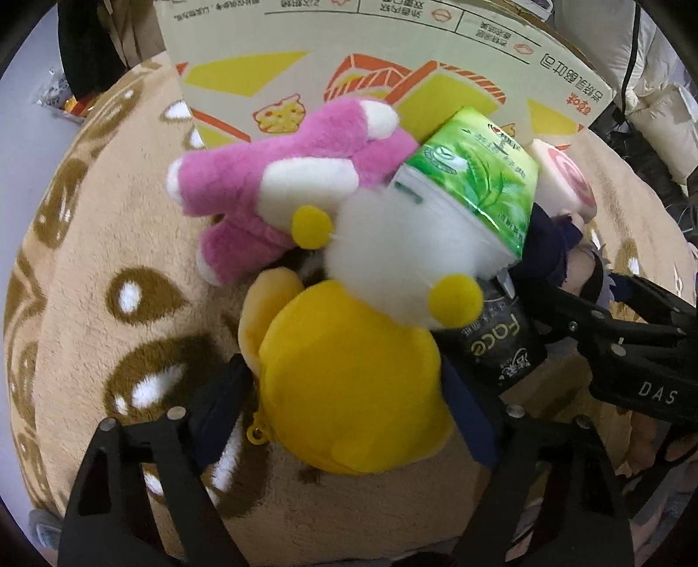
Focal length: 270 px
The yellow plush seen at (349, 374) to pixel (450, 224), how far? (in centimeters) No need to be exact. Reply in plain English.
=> Measured point to point, the yellow plush seen at (349, 374) and pixel (450, 224) are 6 cm apart.
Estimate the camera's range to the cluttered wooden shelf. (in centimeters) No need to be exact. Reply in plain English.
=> I don't see any cluttered wooden shelf in this image.
